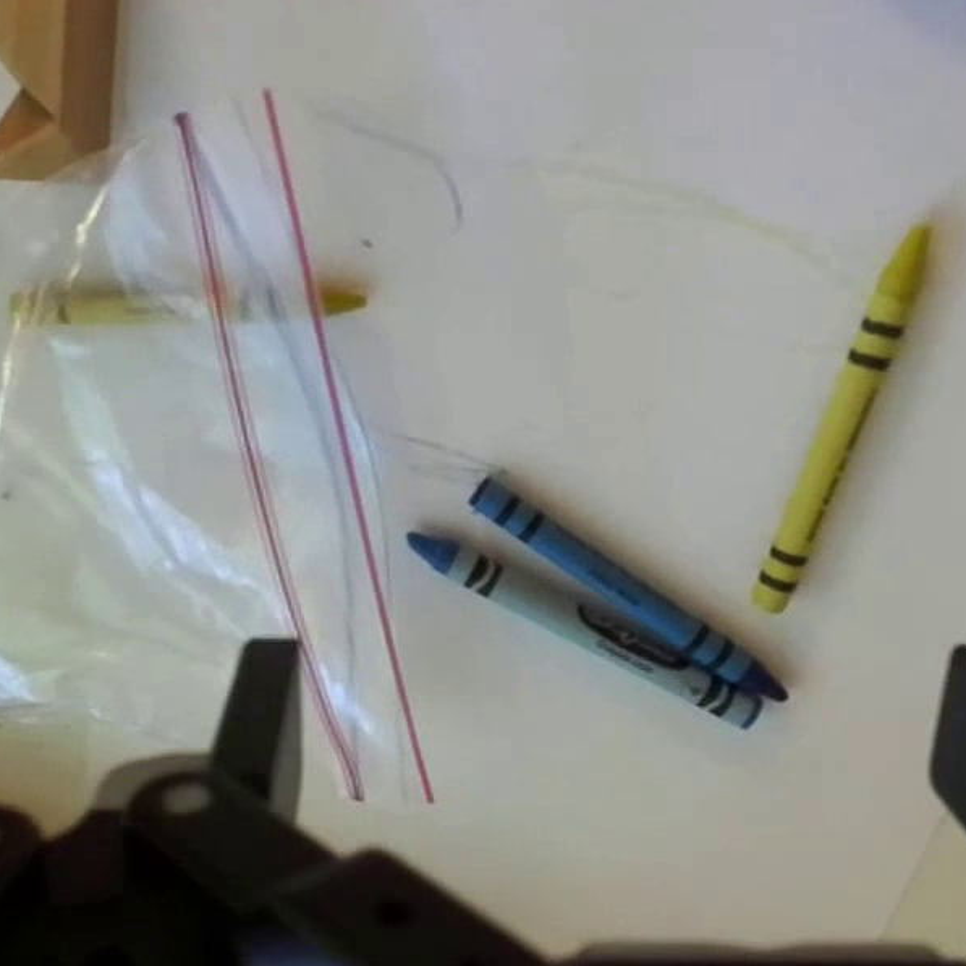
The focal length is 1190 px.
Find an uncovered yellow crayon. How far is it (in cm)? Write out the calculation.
Pixel: (837, 432)
Edge pixels: (767, 611), (924, 224)
Apparent size = √((924 − 767)² + (611 − 224)²) = 418 px
Physical size ≈ 8.5 cm
Distance from the camera = focal length × physical size ÷ apparent size = 1190 × 8.5 ÷ 418 = 24.2 cm
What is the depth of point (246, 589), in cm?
29.9
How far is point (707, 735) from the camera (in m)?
0.283
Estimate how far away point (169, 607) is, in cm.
30.8
